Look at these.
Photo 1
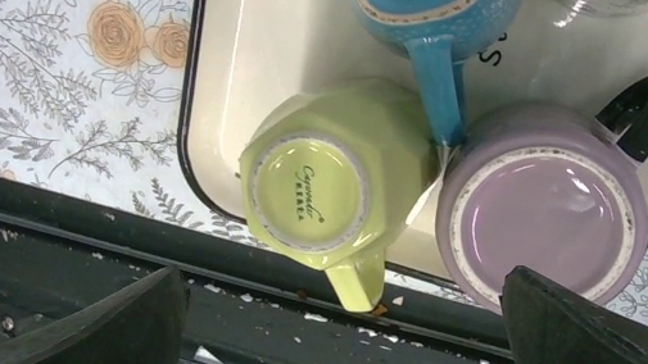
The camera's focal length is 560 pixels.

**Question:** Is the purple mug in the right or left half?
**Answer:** right

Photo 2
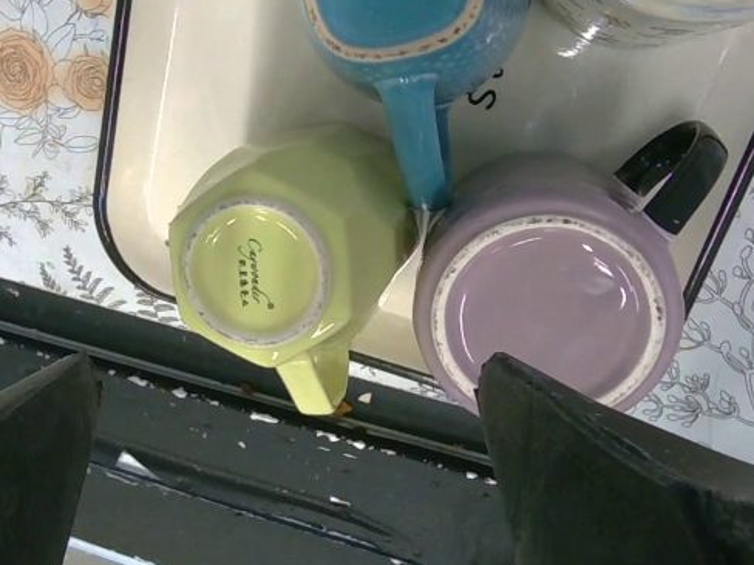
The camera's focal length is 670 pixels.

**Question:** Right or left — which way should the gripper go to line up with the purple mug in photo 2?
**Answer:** right

